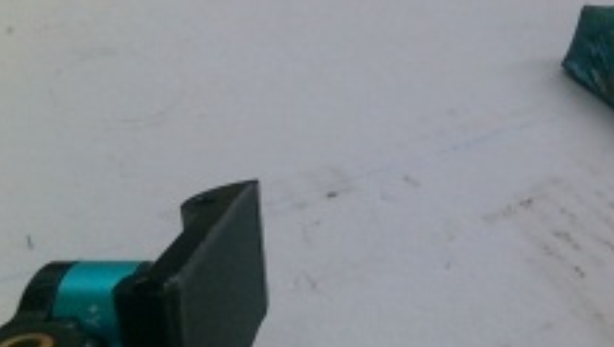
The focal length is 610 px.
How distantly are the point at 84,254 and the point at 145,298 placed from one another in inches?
4.88

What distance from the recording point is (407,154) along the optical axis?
0.240 meters

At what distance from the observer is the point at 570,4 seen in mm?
387

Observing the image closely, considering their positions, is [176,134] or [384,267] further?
[176,134]

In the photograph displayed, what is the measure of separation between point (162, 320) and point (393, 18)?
0.291 meters

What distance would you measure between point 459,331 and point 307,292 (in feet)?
0.156

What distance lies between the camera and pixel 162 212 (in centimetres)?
20.5

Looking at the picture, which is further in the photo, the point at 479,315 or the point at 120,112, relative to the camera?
the point at 120,112

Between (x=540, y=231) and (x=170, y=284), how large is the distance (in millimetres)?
169

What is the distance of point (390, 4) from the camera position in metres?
0.351

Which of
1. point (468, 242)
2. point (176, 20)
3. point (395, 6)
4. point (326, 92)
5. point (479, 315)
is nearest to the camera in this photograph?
point (479, 315)

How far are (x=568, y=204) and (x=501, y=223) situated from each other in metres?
0.035

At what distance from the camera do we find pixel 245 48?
293 mm

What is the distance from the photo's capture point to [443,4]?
14.18 inches

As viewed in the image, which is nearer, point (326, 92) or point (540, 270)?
point (540, 270)

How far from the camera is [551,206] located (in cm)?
22.2

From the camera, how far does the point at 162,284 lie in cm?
7.4

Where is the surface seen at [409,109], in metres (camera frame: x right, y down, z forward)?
(0.046, -0.028, 0.266)

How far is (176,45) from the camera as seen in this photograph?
0.949 feet

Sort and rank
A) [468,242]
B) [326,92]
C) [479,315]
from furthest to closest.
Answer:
1. [326,92]
2. [468,242]
3. [479,315]

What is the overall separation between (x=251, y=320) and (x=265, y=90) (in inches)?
6.94

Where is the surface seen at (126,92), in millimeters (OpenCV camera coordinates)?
(-70, -31, 256)

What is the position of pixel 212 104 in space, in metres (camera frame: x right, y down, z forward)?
(-0.037, -0.028, 0.256)
